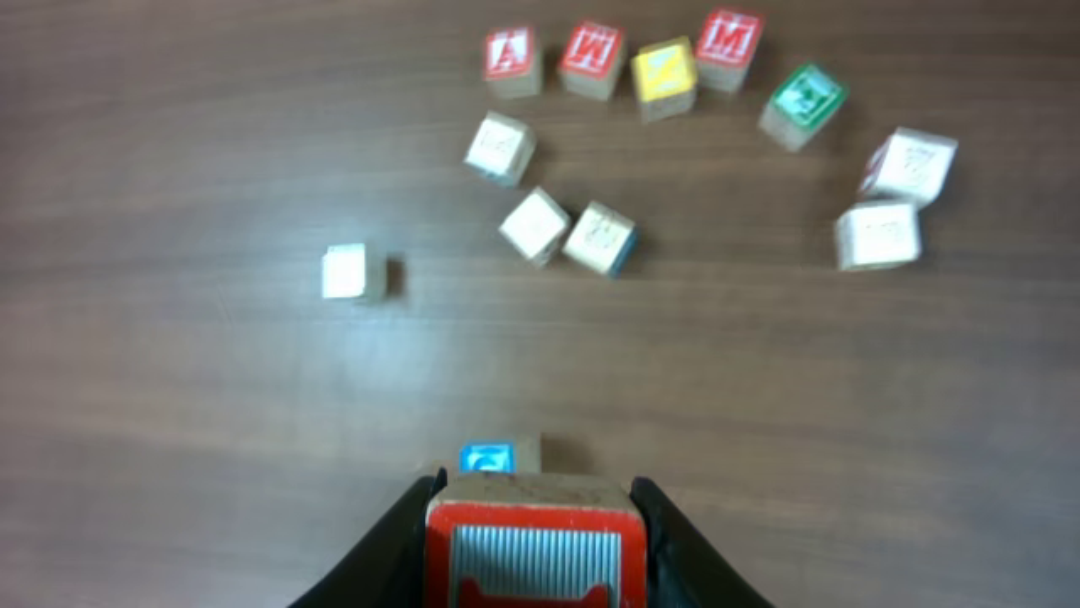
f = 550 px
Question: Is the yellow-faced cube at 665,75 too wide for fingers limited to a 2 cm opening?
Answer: yes

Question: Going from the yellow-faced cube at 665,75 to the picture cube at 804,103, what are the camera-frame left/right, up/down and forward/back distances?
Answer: 7.3 cm to the right; 2.4 cm down; 2.0 cm back

